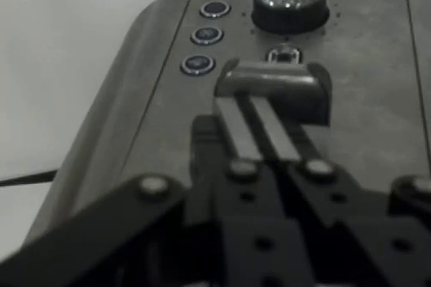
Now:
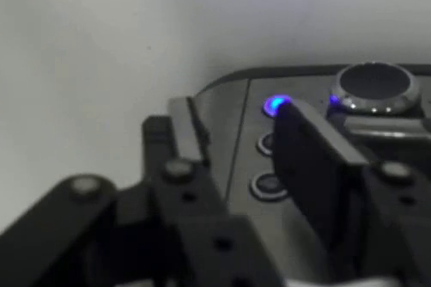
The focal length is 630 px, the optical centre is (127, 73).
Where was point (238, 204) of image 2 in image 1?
[171, 80]
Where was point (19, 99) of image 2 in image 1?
out of view
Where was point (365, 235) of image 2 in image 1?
on the gripper
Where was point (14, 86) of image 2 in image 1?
out of view
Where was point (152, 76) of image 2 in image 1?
out of view
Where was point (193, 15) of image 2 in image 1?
out of view
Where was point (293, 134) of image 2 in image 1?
moved
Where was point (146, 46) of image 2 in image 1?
out of view
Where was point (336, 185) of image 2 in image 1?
on the gripper
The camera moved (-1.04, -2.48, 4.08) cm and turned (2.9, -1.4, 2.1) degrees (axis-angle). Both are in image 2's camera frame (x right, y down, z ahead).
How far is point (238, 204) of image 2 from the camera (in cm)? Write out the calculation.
In image 1: (171, 80)
Lens distortion: small
Without the rotation = (171, 80) rotated by (-2.9, 1.4, -2.1) degrees = (187, 110)
Disparity in y = 110 - 204 = -94 px
Pixels from centre = 110 - 73 = 37 px
Depth = (focal length × move down - pixels from centre × move ahead) / disparity = (630 × (-2.48) - 37 × 4.08) / (-94) = (-1562.4 - 150.96) / (-94) = -1713.36 / (-94) = 18.2 cm
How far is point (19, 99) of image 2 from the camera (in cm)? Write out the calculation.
In image 1: out of view, so can't triangulate
Depth by eye ≈ 30.8 cm
